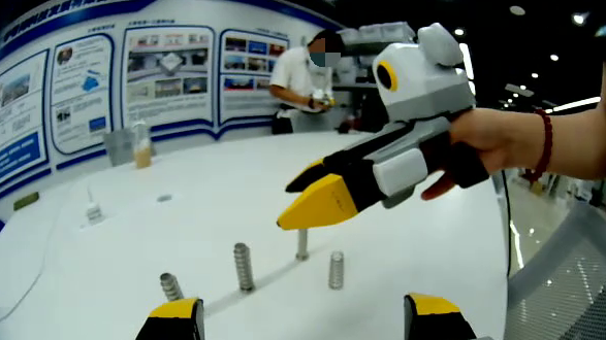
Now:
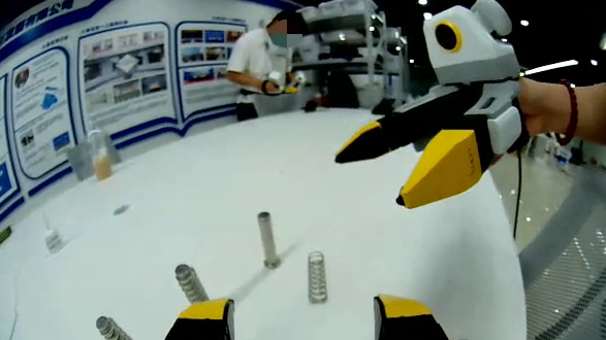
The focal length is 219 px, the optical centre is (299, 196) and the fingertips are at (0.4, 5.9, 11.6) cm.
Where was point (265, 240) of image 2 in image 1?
[302, 237]
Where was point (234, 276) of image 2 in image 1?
[270, 263]
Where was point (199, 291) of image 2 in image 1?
[248, 269]
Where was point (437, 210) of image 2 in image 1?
[442, 226]
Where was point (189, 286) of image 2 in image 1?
[242, 264]
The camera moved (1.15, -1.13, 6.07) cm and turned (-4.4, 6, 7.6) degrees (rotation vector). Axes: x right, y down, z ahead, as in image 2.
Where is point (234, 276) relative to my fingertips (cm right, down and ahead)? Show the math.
Same point in image 1: (270, 263)
Lens distortion: too large to triangulate
Estimated depth ~ 19.7 cm
Right of the camera ~ -6.3 cm
Down from the camera ~ 7.8 cm
From the fingertips = (right, down, depth) - fingertips = (-6.3, 7.8, 19.7) - (0.4, 5.9, 11.6) = (-6.7, 1.9, 8.1) cm
Between the fingers? no
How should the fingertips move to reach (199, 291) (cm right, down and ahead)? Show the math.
Same point in image 1: (248, 269)
Lens distortion: too large to triangulate
Estimated depth ~ 13.9 cm
Right of the camera ~ -7.4 cm
Down from the camera ~ 7.0 cm
From the fingertips = (right, down, depth) - fingertips = (-7.4, 7.0, 13.9) - (0.4, 5.9, 11.6) = (-7.8, 1.1, 2.3) cm
Between the fingers? no
